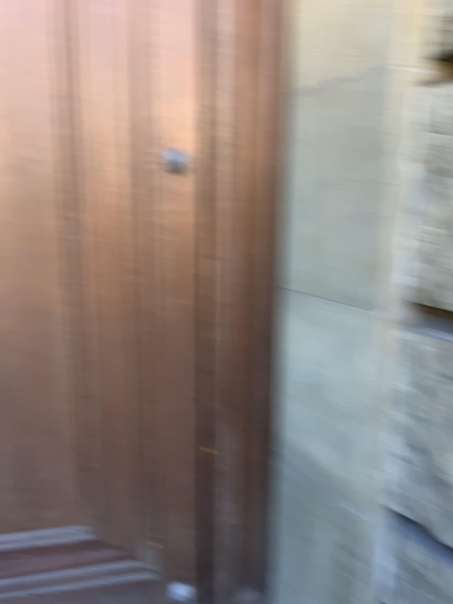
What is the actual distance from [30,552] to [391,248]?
126cm

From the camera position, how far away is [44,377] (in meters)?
1.34

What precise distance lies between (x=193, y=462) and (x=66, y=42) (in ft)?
3.78

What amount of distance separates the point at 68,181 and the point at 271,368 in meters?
0.75

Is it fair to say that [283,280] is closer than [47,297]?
No

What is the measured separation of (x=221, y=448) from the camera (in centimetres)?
147

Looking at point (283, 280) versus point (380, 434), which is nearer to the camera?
point (380, 434)

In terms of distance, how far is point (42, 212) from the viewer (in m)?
1.26

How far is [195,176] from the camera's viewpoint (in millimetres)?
1318

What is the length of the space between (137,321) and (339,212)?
1.95 ft

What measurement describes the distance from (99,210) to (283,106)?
550 millimetres

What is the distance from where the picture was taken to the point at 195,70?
4.15 feet

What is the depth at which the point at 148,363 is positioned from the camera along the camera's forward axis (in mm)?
1391

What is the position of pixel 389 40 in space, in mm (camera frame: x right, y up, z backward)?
(335, 538, -1051)

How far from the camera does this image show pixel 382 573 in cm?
124

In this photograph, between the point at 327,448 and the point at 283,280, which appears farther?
the point at 283,280

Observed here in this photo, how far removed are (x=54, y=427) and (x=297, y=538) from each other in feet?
2.53

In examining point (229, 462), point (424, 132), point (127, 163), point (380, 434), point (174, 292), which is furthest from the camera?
point (229, 462)

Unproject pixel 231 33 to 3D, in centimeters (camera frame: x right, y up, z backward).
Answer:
(1, 66, -125)

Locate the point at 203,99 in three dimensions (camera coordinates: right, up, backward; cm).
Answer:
(-6, 51, -128)

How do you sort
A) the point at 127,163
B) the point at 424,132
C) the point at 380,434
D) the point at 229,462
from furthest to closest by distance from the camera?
the point at 229,462
the point at 127,163
the point at 380,434
the point at 424,132

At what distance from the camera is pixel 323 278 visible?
51.3 inches

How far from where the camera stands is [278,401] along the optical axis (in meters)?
1.50
